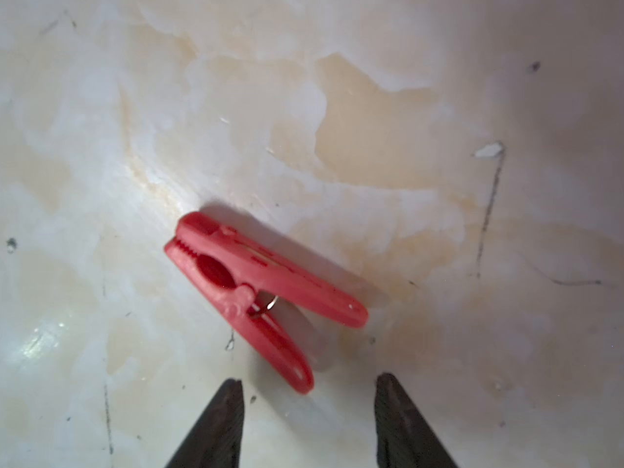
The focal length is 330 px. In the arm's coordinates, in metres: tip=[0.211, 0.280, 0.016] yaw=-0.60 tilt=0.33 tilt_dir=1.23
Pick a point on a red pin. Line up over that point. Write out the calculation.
Red pin: pixel (253, 288)
Going straight down, the gripper lands at: (315, 389)
Error right in the image: about -0.018 m
Error up in the image: about 0.031 m
Image right, in the arm's axes = (cos(yaw), sin(yaw)) = (cos(-0.60), sin(-0.60)) = (0.825, -0.565)
Image up, in the arm's axes = (-sin(yaw), cos(yaw)) = (0.565, 0.825)
Move = error right * image right + error up * image up = -0.018 * (0.825, -0.565) + 0.031 * (0.565, 0.825) = (0.003, 0.036) m
Target = tip + move = (0.211, 0.280) + (0.003, 0.036) = (0.214, 0.316) m
Length of the move = sqrt(0.003^2 + 0.036^2) = 0.036 m
Lined up already (within 0.02 m)? 0.036 >= 0.02, so no
